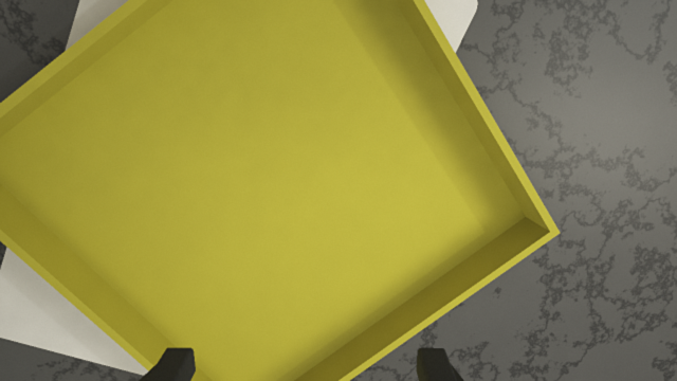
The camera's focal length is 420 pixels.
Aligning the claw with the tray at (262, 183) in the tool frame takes 4.4 cm to the left and 1.1 cm up.
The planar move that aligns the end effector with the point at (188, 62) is 8.6 cm to the left and 9.3 cm up.
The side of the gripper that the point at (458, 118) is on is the right.
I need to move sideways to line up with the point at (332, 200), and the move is 0.6 cm to the right.
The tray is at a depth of 30.1 cm.
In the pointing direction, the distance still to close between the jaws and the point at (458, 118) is 19.6 cm.
